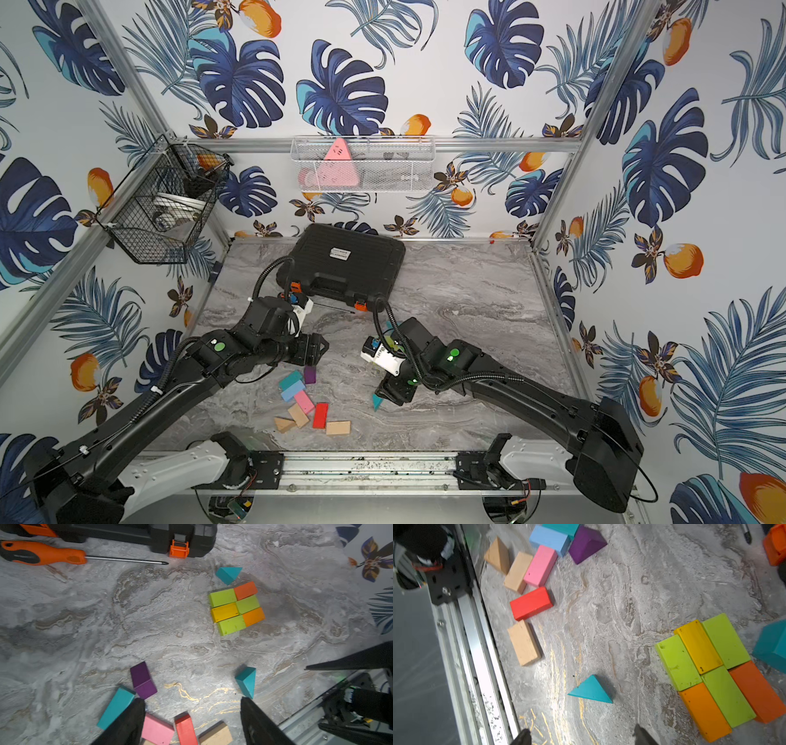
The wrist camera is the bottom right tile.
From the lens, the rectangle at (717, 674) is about 198 millimetres away.
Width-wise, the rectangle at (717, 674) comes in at 31 millimetres.
